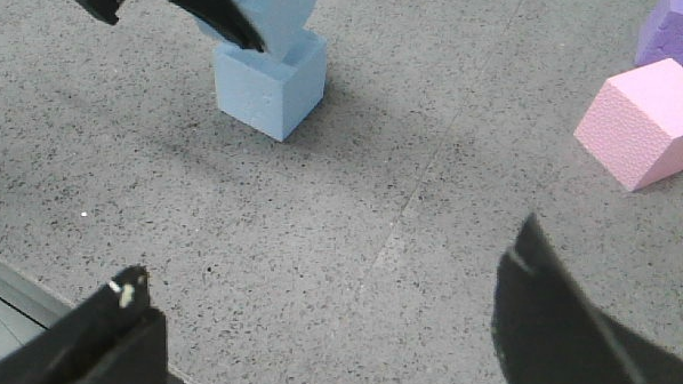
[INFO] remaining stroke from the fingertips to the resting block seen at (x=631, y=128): 27.2 centimeters
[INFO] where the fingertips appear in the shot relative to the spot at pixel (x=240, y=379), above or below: above
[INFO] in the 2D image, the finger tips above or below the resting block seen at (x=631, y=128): below
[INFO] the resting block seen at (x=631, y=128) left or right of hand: right
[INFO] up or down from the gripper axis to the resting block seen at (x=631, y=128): down
